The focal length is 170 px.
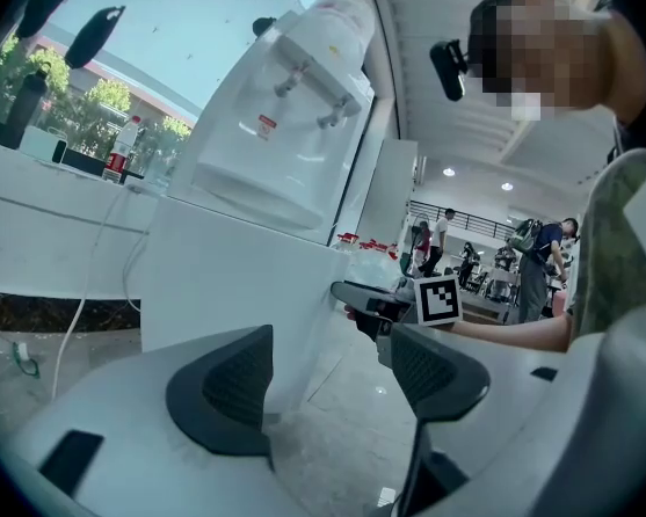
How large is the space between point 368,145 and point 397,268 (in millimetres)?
1627

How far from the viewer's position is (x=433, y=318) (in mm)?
205

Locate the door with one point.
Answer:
(237, 286)

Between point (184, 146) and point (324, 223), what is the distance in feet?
0.89

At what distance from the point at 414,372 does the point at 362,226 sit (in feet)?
6.00

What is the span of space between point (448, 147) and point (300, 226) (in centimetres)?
366.1

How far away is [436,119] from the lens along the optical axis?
2.01 meters

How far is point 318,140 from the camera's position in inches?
12.72

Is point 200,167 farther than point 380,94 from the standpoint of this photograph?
No

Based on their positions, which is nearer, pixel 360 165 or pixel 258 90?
pixel 258 90

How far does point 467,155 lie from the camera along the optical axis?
86.99 inches

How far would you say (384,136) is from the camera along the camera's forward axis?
177.9 centimetres

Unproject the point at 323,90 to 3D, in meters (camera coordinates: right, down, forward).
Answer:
(-0.005, -0.355, 0.279)

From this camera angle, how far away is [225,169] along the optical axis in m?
0.20

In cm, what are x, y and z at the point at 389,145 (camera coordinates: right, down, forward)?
(77.1, -132.8, 173.6)

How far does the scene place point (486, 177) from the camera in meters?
3.55

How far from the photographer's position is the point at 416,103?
1.89 meters

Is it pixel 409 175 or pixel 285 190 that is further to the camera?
pixel 409 175
